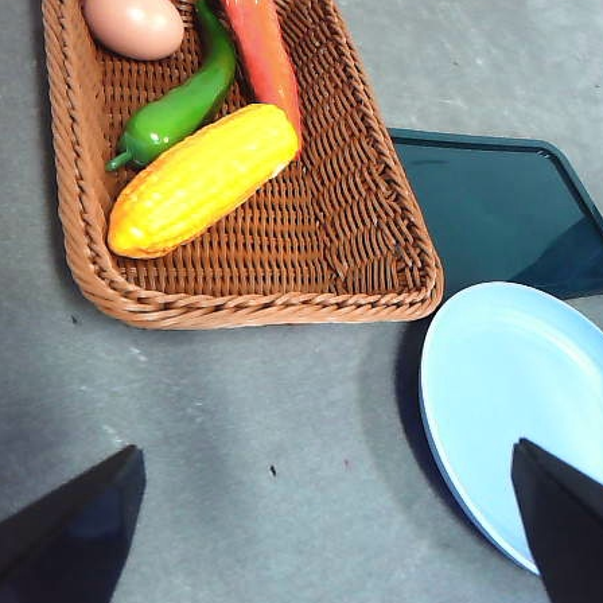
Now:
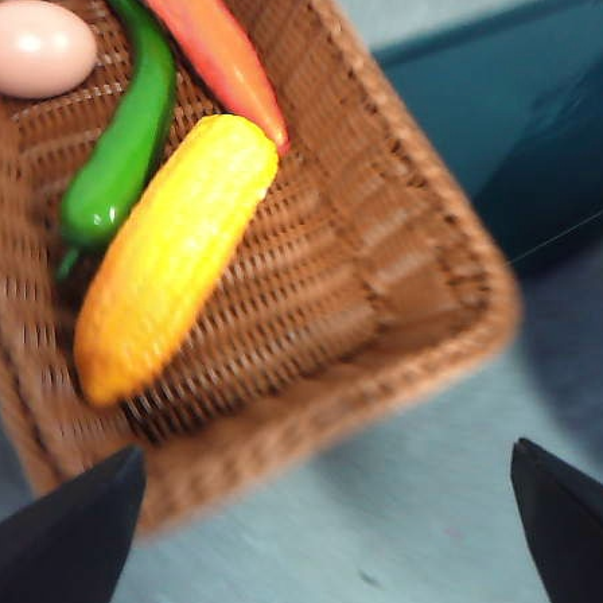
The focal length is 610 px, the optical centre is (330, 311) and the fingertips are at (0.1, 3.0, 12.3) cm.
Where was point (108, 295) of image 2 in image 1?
[146, 185]
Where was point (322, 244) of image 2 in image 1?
[306, 228]
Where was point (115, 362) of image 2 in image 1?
[140, 227]
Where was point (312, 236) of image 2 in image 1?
[300, 220]
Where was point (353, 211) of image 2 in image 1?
[335, 213]
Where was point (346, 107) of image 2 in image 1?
[352, 139]
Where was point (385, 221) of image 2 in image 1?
[358, 222]
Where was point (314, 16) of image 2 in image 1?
[346, 75]
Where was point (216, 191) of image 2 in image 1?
[251, 145]
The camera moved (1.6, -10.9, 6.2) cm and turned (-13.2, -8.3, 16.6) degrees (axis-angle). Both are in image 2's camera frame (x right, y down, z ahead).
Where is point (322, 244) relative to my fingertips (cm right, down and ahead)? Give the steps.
Same point in image 1: (306, 228)
Lens distortion: small
Without the rotation = (306, 228) rotated by (13.2, 8.3, -16.6) degrees = (350, 77)
Disparity in y = 77 − 244 = -167 px
Pixels from centre = 77 − 311 = -234 px
Depth = (focal length × move down − pixels from centre × move ahead) / disparity = (610 × (-10.9) − (-234) × 6.2) / (-167) = (-6649 − (-1450.8)) / (-167) = -5198.2 / (-167) = 31.1 cm
Right of the camera = (x − centre x) × depth / focal length = (322 − 330) × 31.1 / 610 = -0.4 cm
Down from the camera = (y − centre y) × depth / focal length = (244 − 311) × 31.1 / 610 = -3.4 cm
Offset = (right, down, depth) − fingertips = (-0.4, -3.4, 31.1) − (0.1, 3.0, 12.3) = (-0.5, -6.4, 18.8) cm
Would the fingertips close on that exact spot? no
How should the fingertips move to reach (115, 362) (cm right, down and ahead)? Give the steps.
Same point in image 1: (140, 227)
Lens distortion: small
Without the rotation = (140, 227) rotated by (13.2, 8.3, -16.6) degrees = (189, 132)
Disparity in y = 132 − 362 = -230 px
Pixels from centre = 132 − 311 = -179 px
Depth = (focal length × move down − pixels from centre × move ahead) / disparity = (610 × (-10.9) − (-179) × 6.2) / (-230) = (-6649 − (-1109.8)) / (-230) = -5539.2 / (-230) = 24.1 cm
Right of the camera = (x − centre x) × depth / focal length = (115 − 330) × 24.1 / 610 = -8.5 cm
Down from the camera = (y − centre y) × depth / focal length = (362 − 311) × 24.1 / 610 = 2.0 cm
Offset = (right, down, depth) − fingertips = (-8.5, 2.0, 24.1) − (0.1, 3.0, 12.3) = (-8.6, -1.0, 11.8) cm
Would the fingertips close on that exact spot? no
